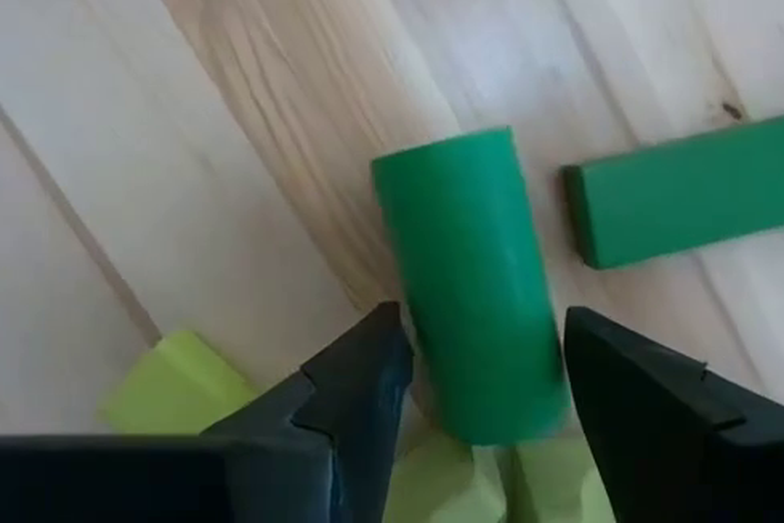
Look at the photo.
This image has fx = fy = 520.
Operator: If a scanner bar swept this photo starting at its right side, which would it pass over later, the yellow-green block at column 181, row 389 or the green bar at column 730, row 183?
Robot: The yellow-green block
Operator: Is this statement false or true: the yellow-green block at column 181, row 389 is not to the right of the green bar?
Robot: True
